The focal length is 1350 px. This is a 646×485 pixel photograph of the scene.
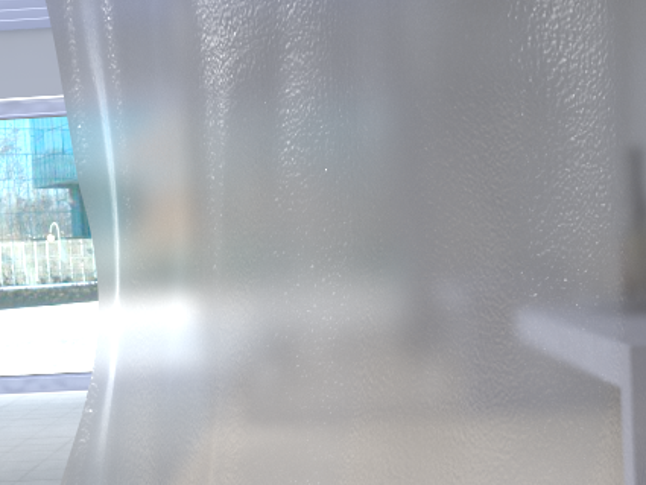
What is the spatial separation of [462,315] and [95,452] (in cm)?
54

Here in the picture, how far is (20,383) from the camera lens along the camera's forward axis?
9154 mm

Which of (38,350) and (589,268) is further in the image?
(38,350)

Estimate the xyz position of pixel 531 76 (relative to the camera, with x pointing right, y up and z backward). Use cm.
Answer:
(27, 21, -179)

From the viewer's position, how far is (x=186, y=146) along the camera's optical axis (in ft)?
5.92

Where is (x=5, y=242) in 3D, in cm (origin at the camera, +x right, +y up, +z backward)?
(-257, 0, -1079)

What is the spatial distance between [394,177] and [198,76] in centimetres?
30

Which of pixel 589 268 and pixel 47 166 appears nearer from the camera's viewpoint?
pixel 589 268

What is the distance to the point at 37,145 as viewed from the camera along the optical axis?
1079cm

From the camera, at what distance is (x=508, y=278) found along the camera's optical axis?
1809 mm

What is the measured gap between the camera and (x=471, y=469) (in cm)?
182

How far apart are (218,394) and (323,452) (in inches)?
6.4

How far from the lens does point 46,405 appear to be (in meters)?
8.31

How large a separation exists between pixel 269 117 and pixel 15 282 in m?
9.33

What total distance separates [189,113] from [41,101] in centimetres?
759

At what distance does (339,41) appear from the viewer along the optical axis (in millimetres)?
1775

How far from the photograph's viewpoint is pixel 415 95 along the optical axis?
5.86 ft

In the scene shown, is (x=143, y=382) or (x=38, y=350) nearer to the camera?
(x=143, y=382)

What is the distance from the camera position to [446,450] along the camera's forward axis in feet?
5.94

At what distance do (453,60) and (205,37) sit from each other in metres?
0.33

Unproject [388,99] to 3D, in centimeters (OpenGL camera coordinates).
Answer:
(8, 19, -178)
